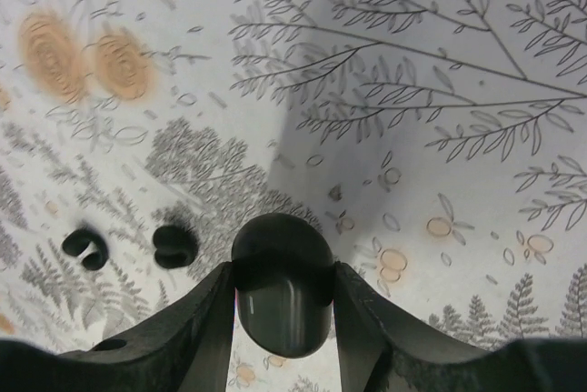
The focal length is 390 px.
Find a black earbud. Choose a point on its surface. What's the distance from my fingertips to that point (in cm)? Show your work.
Where the fingertips would meet: at (284, 271), depth ≈ 14.9 cm
Black earbud: at (83, 236), depth ≈ 22.9 cm
Forward = object depth - fingertip depth = 22.9 - 14.9 = 8.0 cm
Right of the fingertips ≈ -11.8 cm
Down from the fingertips ≈ -1.0 cm
Total distance = √(forward² + right² + down²) = √(8.0² + (-11.8)² + (-1.0)²) = 14.3 cm
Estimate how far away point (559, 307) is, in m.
0.145
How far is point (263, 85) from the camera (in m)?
0.147
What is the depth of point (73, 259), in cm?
25.8
